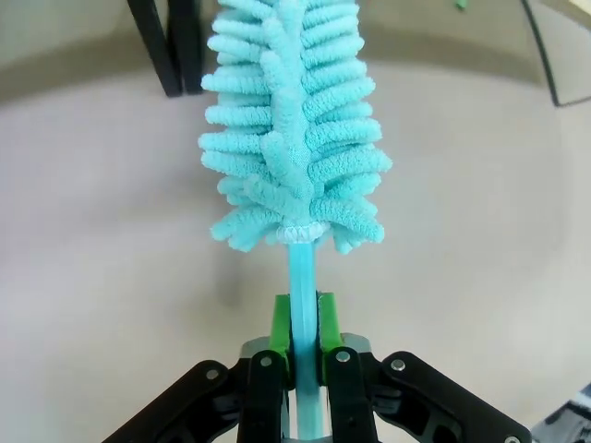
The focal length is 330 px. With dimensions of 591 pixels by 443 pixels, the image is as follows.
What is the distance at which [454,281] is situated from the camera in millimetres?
270

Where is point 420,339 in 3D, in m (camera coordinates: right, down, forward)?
(0.108, 0.097, 0.266)

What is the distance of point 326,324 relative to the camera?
12.0 cm

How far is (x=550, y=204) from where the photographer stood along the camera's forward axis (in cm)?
29.7

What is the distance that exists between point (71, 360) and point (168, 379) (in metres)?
0.08

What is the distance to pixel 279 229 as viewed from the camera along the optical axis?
4.47 inches

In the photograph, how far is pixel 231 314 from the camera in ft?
0.75

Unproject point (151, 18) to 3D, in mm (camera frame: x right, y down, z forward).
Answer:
(-61, -89, 114)

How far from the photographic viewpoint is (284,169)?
0.335ft

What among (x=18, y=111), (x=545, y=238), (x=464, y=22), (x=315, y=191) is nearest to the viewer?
(x=315, y=191)

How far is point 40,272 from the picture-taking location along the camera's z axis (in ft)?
0.64

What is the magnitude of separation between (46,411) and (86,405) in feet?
0.15

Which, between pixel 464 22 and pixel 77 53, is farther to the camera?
pixel 464 22

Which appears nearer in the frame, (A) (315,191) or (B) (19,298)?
(A) (315,191)

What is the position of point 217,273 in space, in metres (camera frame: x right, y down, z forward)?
(-0.054, 0.032, 0.226)

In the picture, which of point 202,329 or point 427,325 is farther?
point 427,325

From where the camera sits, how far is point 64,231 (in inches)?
7.85

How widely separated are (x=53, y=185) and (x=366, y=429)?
0.24m

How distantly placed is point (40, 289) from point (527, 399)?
1.739 feet

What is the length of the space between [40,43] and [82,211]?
14.8 centimetres

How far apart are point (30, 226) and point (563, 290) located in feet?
1.78

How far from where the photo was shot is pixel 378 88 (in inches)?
9.61

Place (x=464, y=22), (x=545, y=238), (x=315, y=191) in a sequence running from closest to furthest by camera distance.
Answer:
(x=315, y=191) → (x=464, y=22) → (x=545, y=238)
